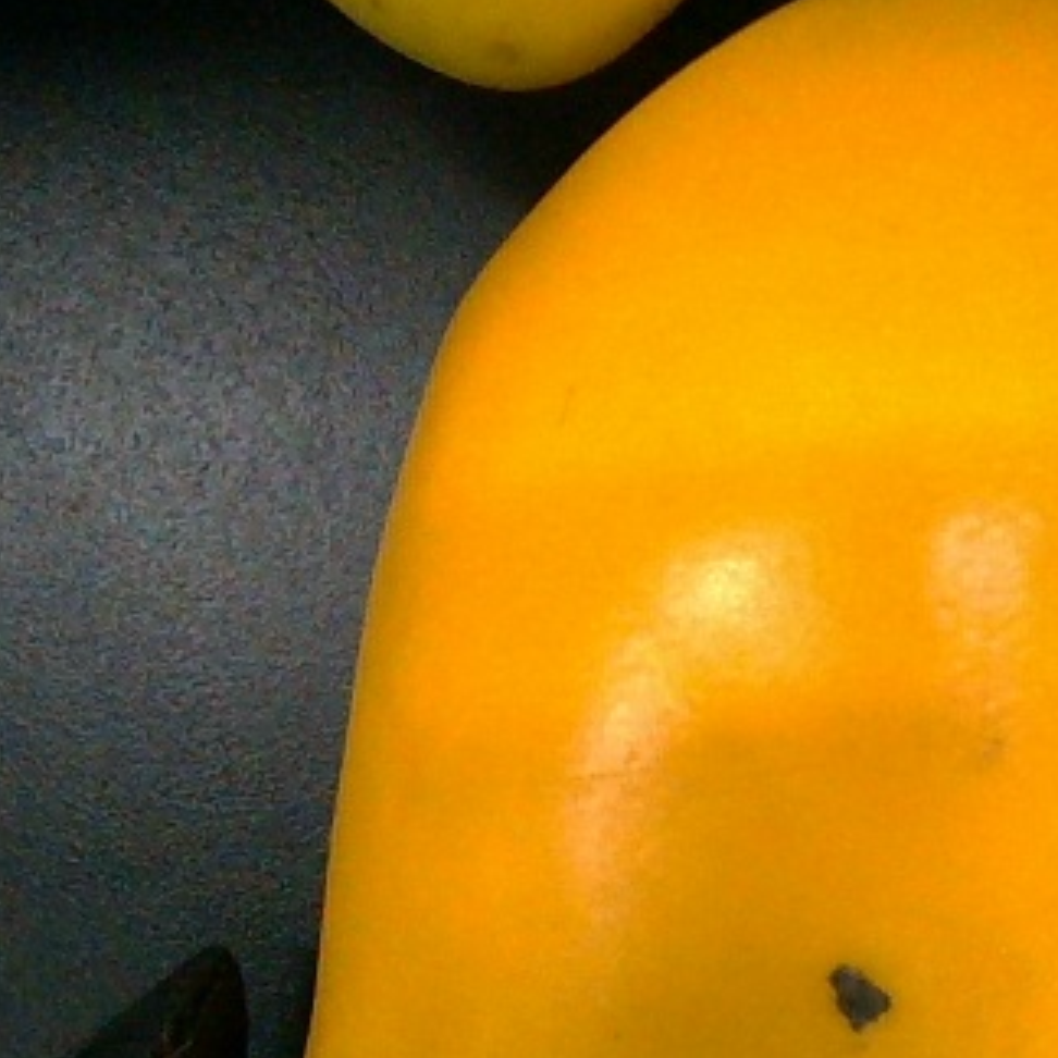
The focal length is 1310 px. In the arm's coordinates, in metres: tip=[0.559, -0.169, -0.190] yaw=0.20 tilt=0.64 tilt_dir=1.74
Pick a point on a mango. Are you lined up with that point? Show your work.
Mango: at (837, 667)
Spot straight below the gripper: (771, 1006)
Offset right in the image ≈ -0.001 m
Offset up in the image ≈ 0.021 m
Image right, in the arm's axes = (cos(yaw), sin(yaw)) = (cos(0.20), sin(0.20)) = (0.980, 0.199)
Image up, in the arm's axes = (-sin(yaw), cos(yaw)) = (-0.199, 0.980)
Move = offset right × image right + offset up × image up = -0.001 × (0.980, 0.199) + 0.021 × (-0.199, 0.980) = (-0.005, 0.020) m
Goal = tip + move = (0.559, -0.169) + (-0.005, 0.020) = (0.554, -0.149) m
Length of the move = √((-0.005)² + 0.020²) = 0.021 m
Lined up (within 0.02 m)? 0.021 ≥ 0.02, so no
